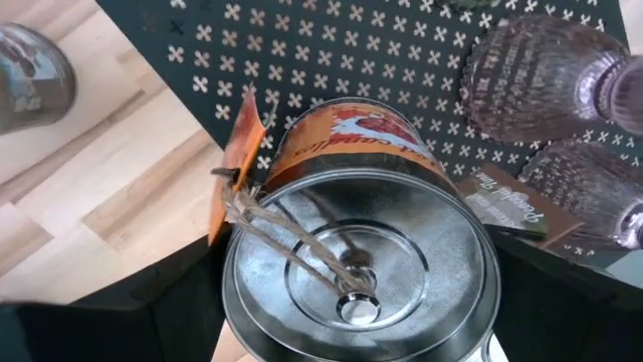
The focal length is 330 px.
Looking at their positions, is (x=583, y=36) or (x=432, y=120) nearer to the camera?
(x=583, y=36)

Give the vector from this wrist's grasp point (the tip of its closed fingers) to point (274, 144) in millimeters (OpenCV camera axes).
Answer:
(-36, -40, 58)

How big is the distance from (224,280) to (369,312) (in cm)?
3.9

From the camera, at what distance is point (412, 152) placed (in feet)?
0.311

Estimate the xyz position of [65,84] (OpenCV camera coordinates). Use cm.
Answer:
(-19.9, -7.6, 24.7)

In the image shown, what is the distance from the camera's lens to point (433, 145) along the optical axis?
0.184 meters

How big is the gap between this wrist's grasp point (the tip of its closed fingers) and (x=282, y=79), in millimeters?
90

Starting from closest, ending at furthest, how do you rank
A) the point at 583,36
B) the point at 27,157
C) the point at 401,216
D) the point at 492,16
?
the point at 401,216 < the point at 583,36 < the point at 492,16 < the point at 27,157

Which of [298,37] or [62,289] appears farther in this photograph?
[62,289]

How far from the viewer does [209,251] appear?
8.1cm

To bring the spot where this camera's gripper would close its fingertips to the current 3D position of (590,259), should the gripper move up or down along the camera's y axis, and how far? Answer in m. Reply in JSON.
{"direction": "down", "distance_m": 0.034}

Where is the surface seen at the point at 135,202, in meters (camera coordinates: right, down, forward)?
(-0.177, 0.017, 0.302)

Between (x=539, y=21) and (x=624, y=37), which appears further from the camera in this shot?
(x=624, y=37)

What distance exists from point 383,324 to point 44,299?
377 mm

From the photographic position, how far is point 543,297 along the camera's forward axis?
71mm

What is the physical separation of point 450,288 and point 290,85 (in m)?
0.116

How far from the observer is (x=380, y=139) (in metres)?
0.097

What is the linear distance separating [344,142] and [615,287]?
0.225ft

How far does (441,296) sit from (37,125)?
30.3 centimetres

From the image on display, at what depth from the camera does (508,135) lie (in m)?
0.179

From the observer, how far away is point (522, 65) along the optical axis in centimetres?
15.0

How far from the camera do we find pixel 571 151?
188 mm

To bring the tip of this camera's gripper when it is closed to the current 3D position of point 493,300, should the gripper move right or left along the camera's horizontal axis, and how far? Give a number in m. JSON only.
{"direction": "right", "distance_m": 0.036}

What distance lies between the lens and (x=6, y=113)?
0.197 meters

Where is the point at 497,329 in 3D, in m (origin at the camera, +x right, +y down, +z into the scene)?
(0.047, 0.039, 0.087)

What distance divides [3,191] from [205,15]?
27.6 cm

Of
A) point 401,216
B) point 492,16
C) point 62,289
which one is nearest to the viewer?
point 401,216
